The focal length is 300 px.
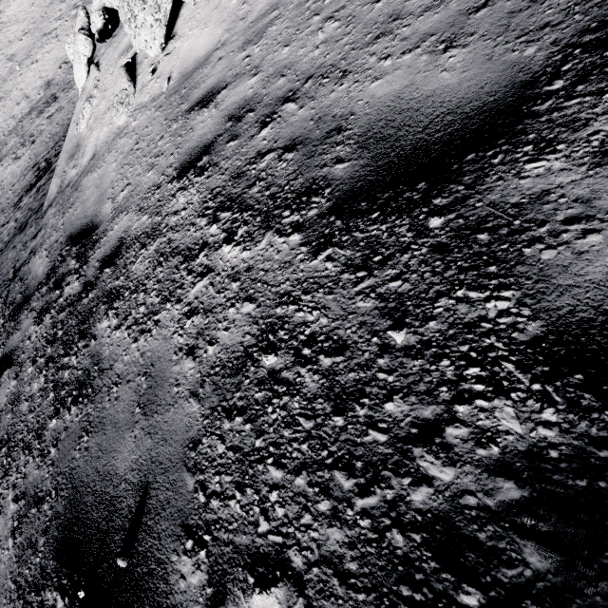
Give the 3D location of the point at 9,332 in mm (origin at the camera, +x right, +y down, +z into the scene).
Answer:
(-4194, 413, 4336)

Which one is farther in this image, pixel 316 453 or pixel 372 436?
pixel 316 453

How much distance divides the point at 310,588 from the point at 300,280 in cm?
118

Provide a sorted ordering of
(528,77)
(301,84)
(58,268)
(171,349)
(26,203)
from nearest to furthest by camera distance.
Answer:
(528,77)
(171,349)
(301,84)
(58,268)
(26,203)

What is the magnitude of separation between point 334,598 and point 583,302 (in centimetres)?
118

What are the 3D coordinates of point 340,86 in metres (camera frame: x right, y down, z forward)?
(0.25, -1.46, 2.04)

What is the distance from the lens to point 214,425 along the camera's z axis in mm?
1503

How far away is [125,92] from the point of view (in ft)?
16.4

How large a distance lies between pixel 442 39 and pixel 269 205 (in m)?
1.33

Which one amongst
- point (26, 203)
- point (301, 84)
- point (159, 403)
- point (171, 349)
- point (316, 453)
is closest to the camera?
point (316, 453)

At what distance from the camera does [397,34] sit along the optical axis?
76.5 inches

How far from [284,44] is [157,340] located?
2.88 meters

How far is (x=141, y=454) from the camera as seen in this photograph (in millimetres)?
1716

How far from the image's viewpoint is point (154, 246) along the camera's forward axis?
8.72 feet

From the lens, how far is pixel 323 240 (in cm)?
156

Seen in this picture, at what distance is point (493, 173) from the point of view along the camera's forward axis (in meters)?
1.22

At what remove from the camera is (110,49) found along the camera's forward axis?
624cm

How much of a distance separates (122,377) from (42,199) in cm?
1447

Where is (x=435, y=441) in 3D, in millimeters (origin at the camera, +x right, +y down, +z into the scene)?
(415, 433, 958)

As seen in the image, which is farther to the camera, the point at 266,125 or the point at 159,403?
the point at 266,125

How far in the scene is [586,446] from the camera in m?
0.78

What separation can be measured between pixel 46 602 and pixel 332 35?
415 centimetres

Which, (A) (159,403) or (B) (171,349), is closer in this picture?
(A) (159,403)
